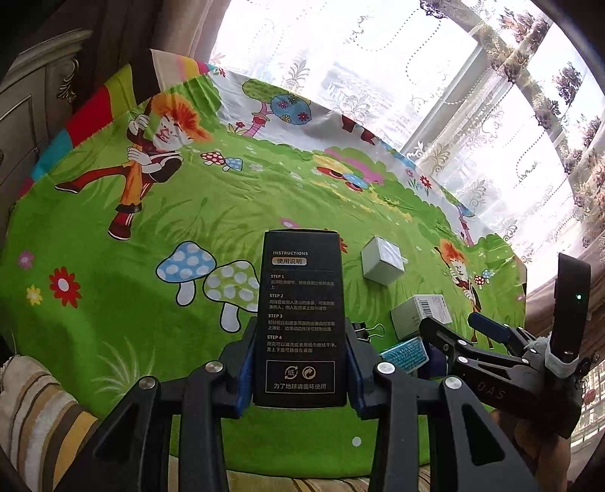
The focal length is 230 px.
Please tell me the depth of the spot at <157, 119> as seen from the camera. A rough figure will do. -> 24 cm
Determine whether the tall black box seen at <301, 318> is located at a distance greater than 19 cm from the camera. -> No
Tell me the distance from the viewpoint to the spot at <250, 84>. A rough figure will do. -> 41 cm
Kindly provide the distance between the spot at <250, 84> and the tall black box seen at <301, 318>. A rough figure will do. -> 55 cm
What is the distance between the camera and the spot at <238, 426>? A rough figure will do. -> 13 cm
